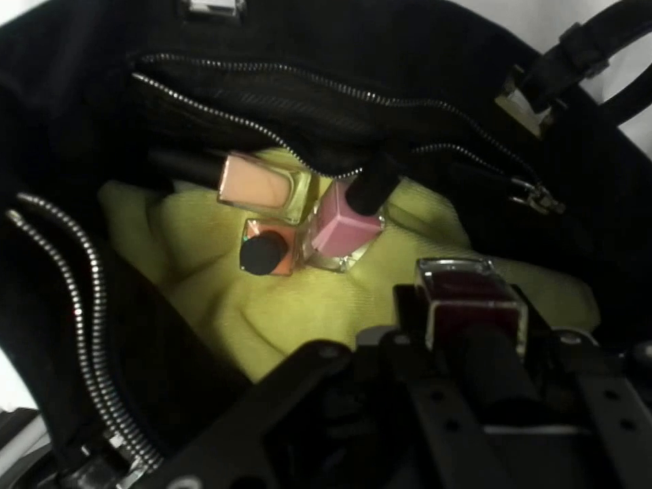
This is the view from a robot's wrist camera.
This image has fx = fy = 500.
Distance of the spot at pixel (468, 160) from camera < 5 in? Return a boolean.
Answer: False
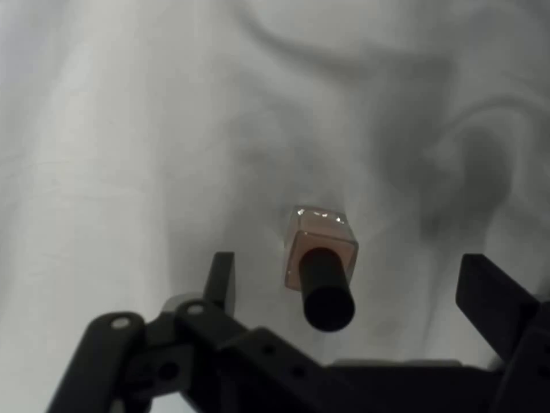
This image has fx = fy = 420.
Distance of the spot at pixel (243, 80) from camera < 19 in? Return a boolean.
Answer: True
